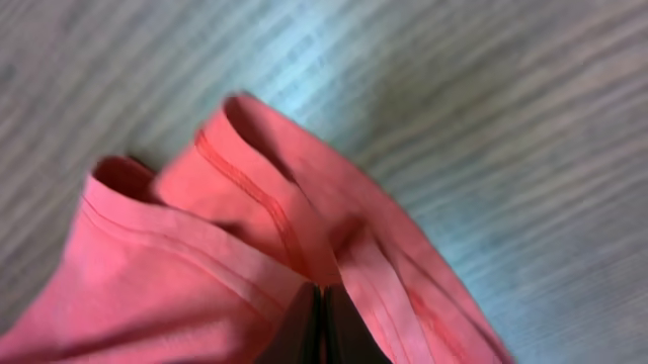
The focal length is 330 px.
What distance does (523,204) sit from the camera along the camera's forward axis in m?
0.144

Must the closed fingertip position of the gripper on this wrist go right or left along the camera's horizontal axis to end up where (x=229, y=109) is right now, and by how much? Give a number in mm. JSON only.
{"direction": "left", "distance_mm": 40}

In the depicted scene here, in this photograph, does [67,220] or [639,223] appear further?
[67,220]

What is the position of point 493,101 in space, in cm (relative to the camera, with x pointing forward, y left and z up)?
(13.3, -7.0, 3.2)

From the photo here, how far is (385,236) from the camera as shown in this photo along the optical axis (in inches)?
6.03

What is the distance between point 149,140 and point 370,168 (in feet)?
0.334

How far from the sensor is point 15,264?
7.00 inches

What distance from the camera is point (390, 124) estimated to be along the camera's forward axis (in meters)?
0.139

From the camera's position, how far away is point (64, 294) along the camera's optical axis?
0.173m

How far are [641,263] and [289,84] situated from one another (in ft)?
0.578

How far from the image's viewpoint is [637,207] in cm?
14.0

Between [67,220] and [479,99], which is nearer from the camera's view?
[479,99]

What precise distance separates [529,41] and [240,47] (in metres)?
0.114

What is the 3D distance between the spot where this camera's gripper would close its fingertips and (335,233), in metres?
0.061

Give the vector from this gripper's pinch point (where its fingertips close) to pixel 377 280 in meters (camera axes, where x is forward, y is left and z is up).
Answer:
(0.061, -0.027, -0.013)

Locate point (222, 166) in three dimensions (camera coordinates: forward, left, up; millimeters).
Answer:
(149, 45, 7)

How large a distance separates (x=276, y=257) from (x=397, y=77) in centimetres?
9.7

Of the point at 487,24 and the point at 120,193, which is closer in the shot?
the point at 487,24

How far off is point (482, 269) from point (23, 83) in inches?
9.00

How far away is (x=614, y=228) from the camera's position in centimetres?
14.3

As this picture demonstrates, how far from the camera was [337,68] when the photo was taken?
0.441ft

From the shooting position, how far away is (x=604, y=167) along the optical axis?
5.37 inches

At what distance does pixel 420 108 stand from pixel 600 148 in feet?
0.250

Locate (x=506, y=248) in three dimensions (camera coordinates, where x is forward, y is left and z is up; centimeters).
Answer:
(15.1, -8.6, -3.1)

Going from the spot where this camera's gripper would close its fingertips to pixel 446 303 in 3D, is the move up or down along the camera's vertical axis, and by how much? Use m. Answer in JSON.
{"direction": "down", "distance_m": 0.025}
